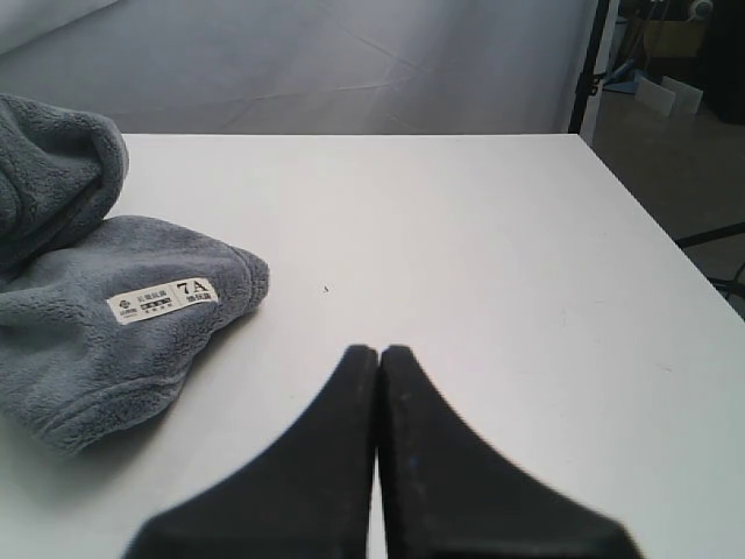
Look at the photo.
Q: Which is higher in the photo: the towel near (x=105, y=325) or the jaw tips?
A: The towel near (x=105, y=325) is higher in the photo.
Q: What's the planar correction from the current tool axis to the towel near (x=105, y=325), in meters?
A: Shift 0.135 m to the left and 0.062 m down.
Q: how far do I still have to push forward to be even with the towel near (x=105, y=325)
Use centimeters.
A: 16.4 cm.
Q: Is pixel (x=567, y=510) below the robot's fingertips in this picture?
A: Yes.
